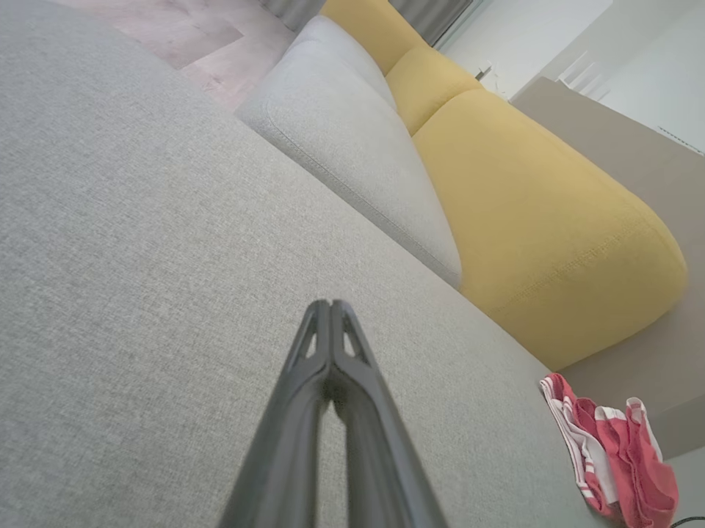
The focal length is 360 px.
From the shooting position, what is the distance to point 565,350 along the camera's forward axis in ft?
2.694

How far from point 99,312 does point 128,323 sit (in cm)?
1.3

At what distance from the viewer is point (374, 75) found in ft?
6.165

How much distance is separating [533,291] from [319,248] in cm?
57.7

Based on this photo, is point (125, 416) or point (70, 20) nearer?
point (125, 416)

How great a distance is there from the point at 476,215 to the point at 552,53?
4.284ft

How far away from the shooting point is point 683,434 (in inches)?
30.20

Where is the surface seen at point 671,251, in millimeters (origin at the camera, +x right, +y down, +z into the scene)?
(604, -24, 700)

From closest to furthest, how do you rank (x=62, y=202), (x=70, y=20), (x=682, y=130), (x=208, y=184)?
(x=62, y=202) → (x=208, y=184) → (x=70, y=20) → (x=682, y=130)

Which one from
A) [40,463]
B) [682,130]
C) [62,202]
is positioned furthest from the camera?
[682,130]

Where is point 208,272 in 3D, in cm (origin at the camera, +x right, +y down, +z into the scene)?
(-8.9, 0.5, 21.7)

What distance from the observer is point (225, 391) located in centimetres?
17.9

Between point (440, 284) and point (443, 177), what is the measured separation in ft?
2.590

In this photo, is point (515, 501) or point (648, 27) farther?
point (648, 27)

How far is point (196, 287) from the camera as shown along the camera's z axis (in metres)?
0.205

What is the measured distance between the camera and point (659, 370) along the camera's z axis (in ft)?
2.489

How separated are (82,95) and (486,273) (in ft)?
2.527

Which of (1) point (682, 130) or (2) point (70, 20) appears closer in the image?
(2) point (70, 20)

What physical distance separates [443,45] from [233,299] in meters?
3.497

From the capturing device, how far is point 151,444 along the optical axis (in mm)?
144

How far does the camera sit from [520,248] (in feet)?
2.602

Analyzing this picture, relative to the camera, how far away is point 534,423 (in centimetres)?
40.9

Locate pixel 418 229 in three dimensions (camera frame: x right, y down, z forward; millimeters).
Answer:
(130, -67, 723)
